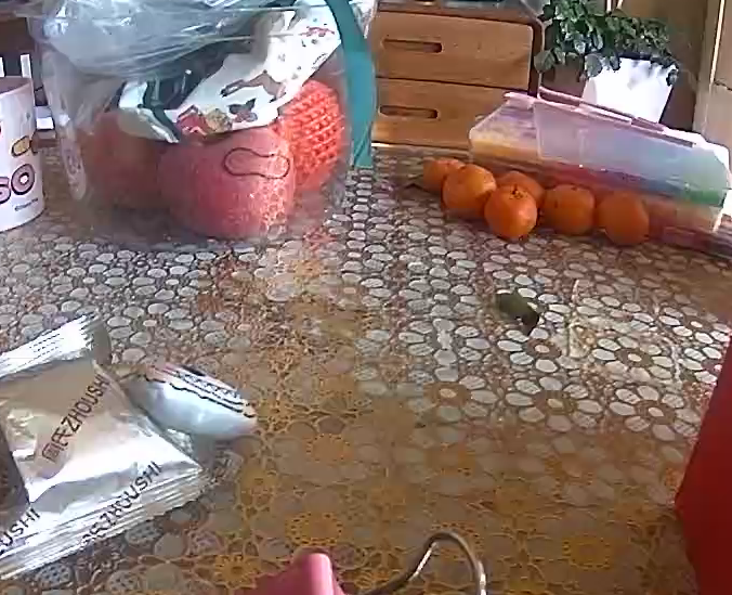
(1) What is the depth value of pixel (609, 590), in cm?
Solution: 25.5 centimetres.
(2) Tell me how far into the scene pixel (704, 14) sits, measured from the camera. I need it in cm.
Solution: 170.4 centimetres.
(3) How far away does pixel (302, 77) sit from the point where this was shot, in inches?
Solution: 18.6 inches.
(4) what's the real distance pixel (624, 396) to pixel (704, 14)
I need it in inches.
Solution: 65.6 inches.
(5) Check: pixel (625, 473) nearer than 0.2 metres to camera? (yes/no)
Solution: No.
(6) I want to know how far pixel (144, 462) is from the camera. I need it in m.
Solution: 0.271 metres.
